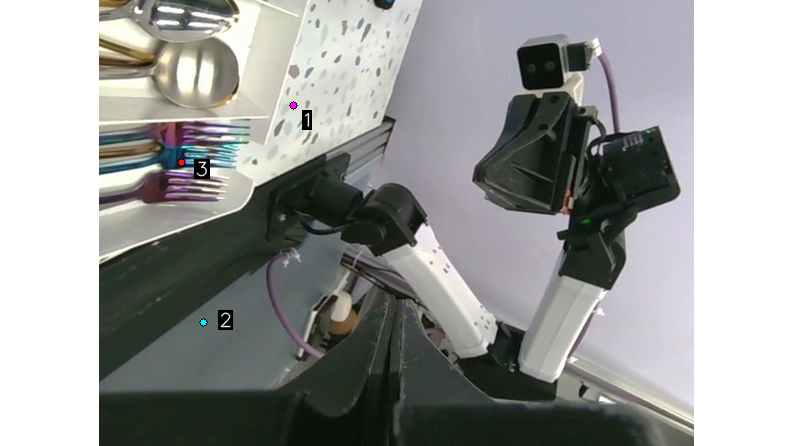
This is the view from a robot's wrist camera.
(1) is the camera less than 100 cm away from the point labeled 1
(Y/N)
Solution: Y
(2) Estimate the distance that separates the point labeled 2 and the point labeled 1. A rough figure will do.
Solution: approx. 25 cm
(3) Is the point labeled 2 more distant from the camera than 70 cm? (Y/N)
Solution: N
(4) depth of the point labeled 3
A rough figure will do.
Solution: approx. 32 cm
